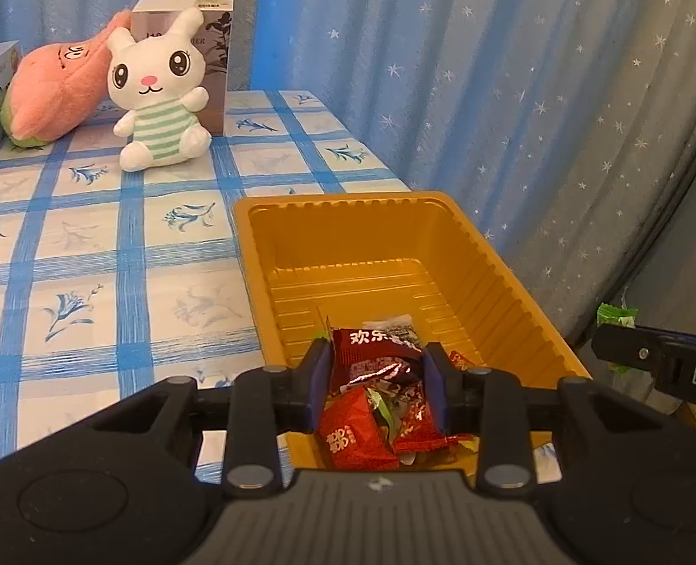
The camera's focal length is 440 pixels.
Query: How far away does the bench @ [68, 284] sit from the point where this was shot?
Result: 346 millimetres.
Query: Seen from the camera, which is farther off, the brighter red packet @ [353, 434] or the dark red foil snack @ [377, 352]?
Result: The brighter red packet.
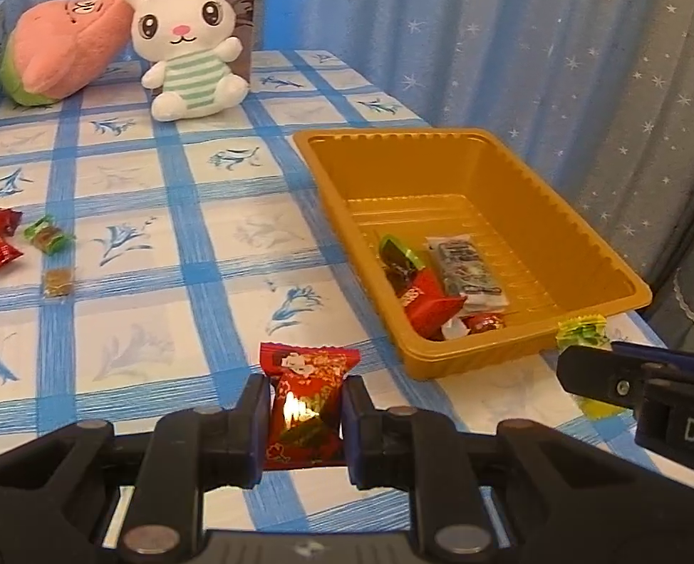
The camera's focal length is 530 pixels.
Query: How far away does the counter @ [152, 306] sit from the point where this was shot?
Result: 377 millimetres.
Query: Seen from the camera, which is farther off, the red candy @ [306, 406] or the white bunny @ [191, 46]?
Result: The white bunny.
